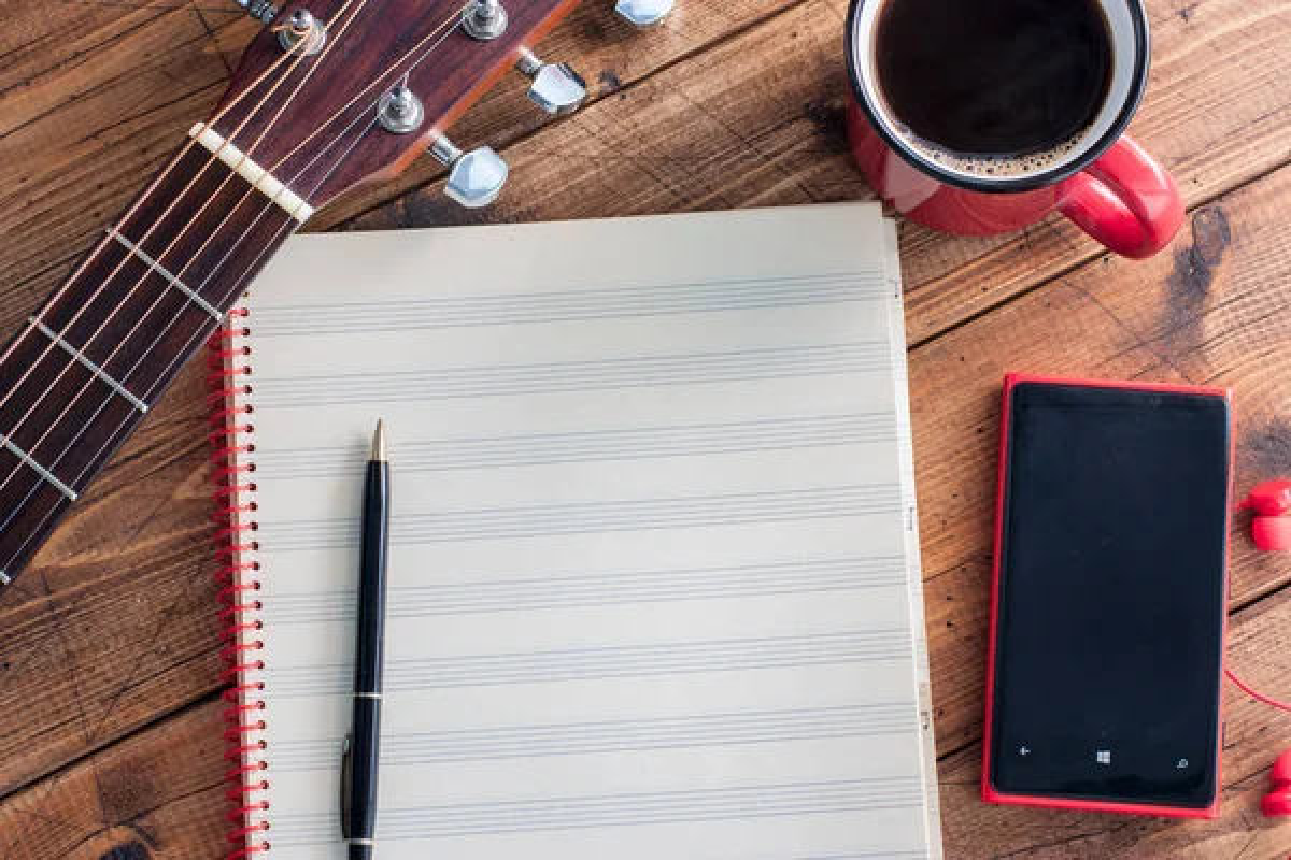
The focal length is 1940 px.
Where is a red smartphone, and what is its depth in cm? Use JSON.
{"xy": [1111, 598], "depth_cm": 58.0}
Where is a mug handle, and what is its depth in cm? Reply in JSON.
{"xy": [1124, 201], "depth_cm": 54.8}
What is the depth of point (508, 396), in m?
0.584
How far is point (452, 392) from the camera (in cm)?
58.4
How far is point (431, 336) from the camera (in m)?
0.585
